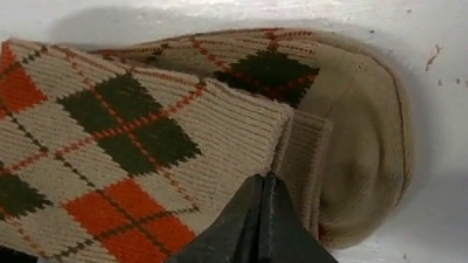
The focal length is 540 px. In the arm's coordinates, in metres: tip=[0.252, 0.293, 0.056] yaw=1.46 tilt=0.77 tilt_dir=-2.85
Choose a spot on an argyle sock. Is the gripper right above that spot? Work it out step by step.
Argyle sock: pixel (110, 162)
Going straight down, the gripper lands at: (296, 169)
Error right in the picture ≈ -0.069 m
Error up in the picture ≈ -0.003 m
Picture right, in the arm's axes = (cos(yaw), sin(yaw)) = (cos(1.46), sin(1.46)) = (0.111, 0.994)
Picture up, in the arm's axes = (-sin(yaw), cos(yaw)) = (-0.994, 0.111)
Move = error right × picture right + error up × picture up = -0.069 × (0.111, 0.994) + (-0.003) × (-0.994, 0.111) = (-0.005, -0.069) m
Goal = tip + move = (0.252, 0.293) + (-0.005, -0.069) = (0.247, 0.224) m
Length of the move = √((-0.005)² + (-0.069)²) = 0.069 m
Lined up (within 0.02 m)? 0.069 ≥ 0.02, so no
